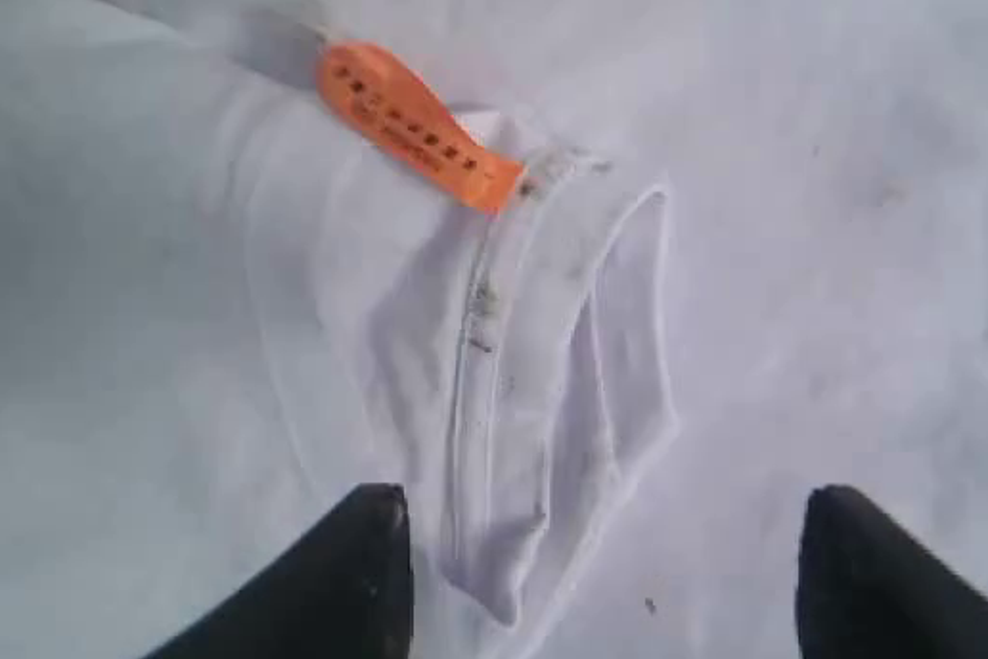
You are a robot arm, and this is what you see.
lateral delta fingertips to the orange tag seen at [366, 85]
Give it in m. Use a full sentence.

Relative to the jaws, the side-to-side position of the orange tag seen at [366, 85] is 0.056 m to the left.

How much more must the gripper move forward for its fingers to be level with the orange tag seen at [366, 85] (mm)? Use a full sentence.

The axial distance from the jaws to the orange tag seen at [366, 85] is 133 mm.

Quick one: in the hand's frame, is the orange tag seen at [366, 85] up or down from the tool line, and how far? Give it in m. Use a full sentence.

The TCP, moving up or down in the gripper frame to center on the orange tag seen at [366, 85], needs to go 0.040 m up.

